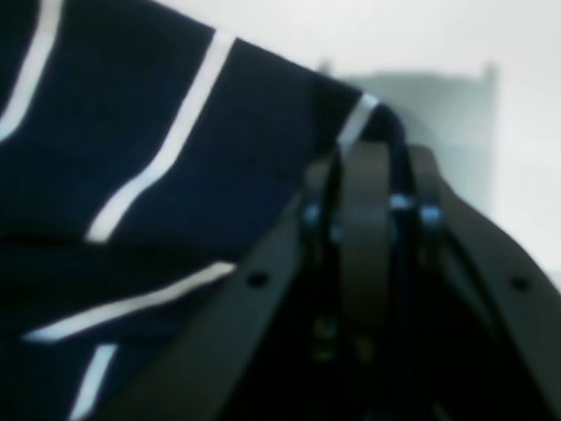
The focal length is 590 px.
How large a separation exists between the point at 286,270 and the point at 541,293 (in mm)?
36

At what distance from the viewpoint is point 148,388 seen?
0.225 ft

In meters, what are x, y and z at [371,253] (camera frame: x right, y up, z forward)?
(0.015, -0.007, 0.093)

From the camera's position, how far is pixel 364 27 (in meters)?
0.12

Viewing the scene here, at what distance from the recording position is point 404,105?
0.390ft

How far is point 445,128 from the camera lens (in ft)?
0.39

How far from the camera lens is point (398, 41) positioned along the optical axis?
115mm

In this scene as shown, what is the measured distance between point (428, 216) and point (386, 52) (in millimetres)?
40

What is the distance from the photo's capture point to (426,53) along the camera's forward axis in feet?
0.38

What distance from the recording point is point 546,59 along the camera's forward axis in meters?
0.11

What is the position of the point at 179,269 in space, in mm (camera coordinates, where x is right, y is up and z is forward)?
(-21, -13, 135)

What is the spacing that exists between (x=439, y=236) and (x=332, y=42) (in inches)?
1.88

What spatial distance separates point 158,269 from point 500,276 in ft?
0.26

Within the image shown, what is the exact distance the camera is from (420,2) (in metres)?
0.11

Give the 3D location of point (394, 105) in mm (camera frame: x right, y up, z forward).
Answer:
(23, 21, 119)

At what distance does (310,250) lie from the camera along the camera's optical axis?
0.302 ft
